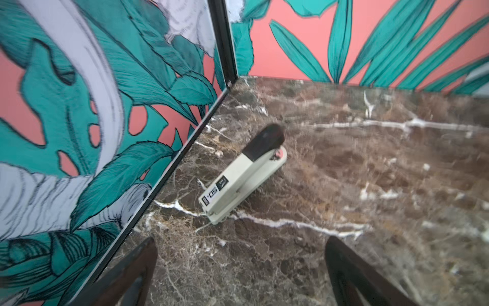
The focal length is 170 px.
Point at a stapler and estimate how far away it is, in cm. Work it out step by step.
Location: (262, 157)
Edge pixels: (204, 211), (284, 136)
Span in the image = sqrt((284 - 204)^2 + (211 - 136)^2) = 110 px
Real span: about 14.1 cm
Distance from the camera = focal length * real span / span in the image = 170 * 14.1 / 110 = 21.8 cm
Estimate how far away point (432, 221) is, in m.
0.195
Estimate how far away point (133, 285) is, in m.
0.077
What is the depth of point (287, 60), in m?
0.417
